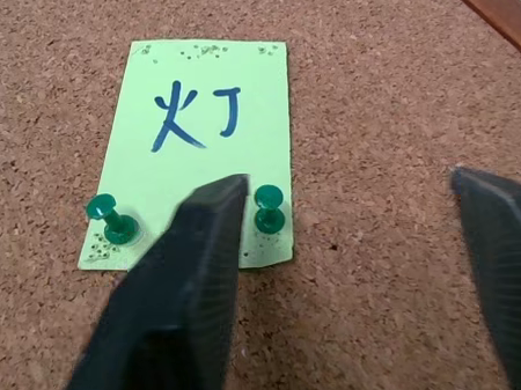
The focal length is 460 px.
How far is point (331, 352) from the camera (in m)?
0.10
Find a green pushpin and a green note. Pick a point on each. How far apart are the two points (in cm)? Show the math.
Green pushpin: pixel (120, 230), depth ~ 10.8 cm
Green note: pixel (203, 104), depth ~ 13.4 cm
Difference across the image ~ 3.5 cm
Depth difference = 13.4 - 10.8 = 2.6 cm
Total distance = sqrt(difference across the image**2 + depth difference**2) = sqrt(3.5**2 + 2.6**2) = 4.4 cm
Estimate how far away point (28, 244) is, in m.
0.11
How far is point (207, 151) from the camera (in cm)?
12.5
